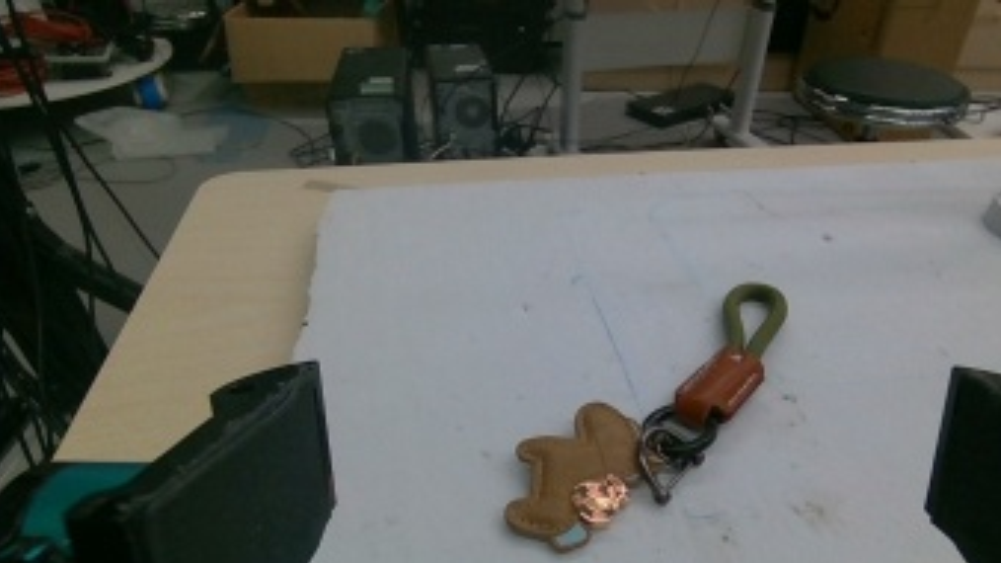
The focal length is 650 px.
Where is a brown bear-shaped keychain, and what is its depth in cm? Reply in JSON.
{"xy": [593, 457], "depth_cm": 21.8}
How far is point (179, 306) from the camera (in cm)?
31.8
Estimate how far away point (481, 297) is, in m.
0.301
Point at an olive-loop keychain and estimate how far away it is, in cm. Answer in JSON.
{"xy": [682, 425], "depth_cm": 24.0}
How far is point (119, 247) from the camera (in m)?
1.592
